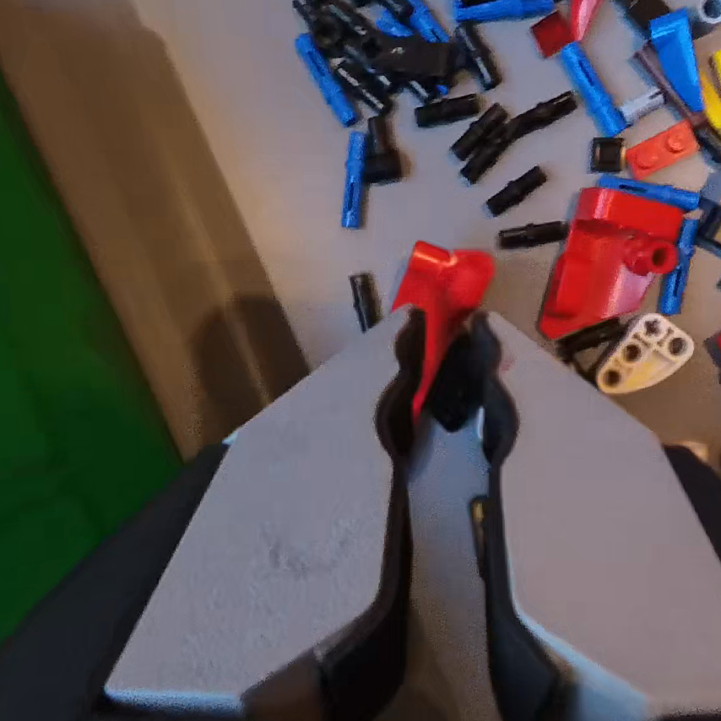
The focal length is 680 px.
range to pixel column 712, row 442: 17 cm
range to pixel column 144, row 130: 19 cm
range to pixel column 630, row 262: 16 cm
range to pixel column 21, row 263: 17 cm
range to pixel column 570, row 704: 7 cm
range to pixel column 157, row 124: 19 cm
